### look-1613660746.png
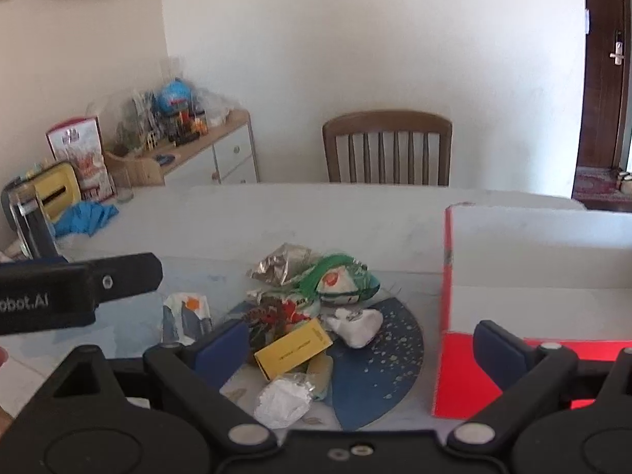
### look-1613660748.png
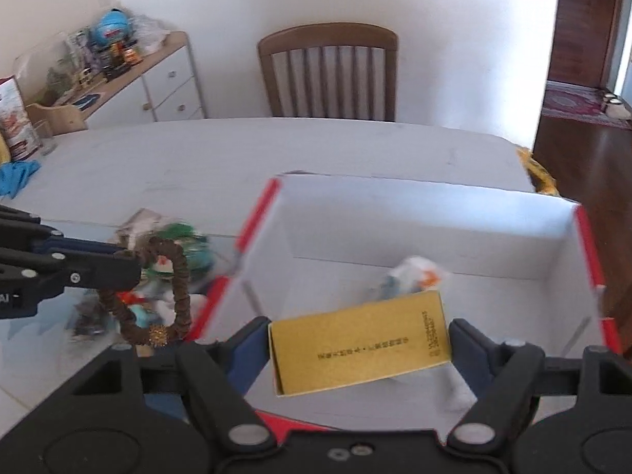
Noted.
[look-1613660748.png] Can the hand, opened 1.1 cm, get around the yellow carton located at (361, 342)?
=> no
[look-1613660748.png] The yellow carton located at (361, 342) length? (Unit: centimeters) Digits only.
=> 6.2
